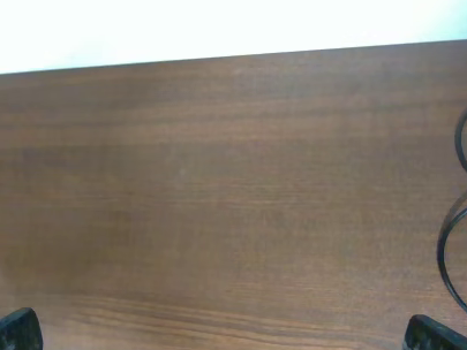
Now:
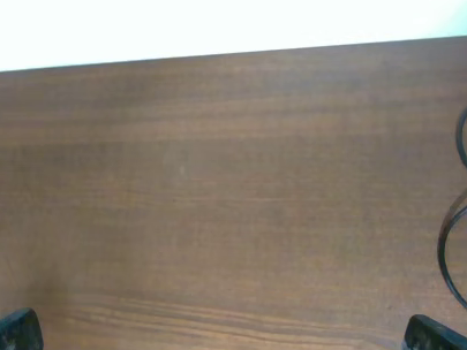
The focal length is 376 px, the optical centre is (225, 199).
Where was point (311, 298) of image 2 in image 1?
[311, 300]
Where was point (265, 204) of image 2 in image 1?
[265, 206]
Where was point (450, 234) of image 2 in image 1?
[449, 236]
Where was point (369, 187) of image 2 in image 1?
[369, 189]
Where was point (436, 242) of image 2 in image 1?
[435, 244]
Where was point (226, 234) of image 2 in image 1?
[226, 236]
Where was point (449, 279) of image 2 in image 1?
[448, 281]
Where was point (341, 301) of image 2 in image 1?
[341, 303]
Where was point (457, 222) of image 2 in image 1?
[456, 225]
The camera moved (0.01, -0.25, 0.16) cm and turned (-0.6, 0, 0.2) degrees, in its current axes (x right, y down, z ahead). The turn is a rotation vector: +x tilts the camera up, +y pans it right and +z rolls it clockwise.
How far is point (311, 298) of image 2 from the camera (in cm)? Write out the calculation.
Match in image 1: (311, 300)
Lens distortion: small
Corrected for the turn = (311, 300) rotated by (0.6, 0, -0.2) degrees = (311, 295)
Parallax in y = 295 - 298 = -3 px, too small to triangulate
Estimated depth ~ 45.9 cm
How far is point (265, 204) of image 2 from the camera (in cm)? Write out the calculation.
Match in image 1: (265, 206)
Lens distortion: small
Corrected for the turn = (265, 206) rotated by (0.6, 0, -0.2) degrees = (265, 202)
Parallax in y = 202 - 204 = -2 px, too small to triangulate
Estimated depth ~ 50.6 cm
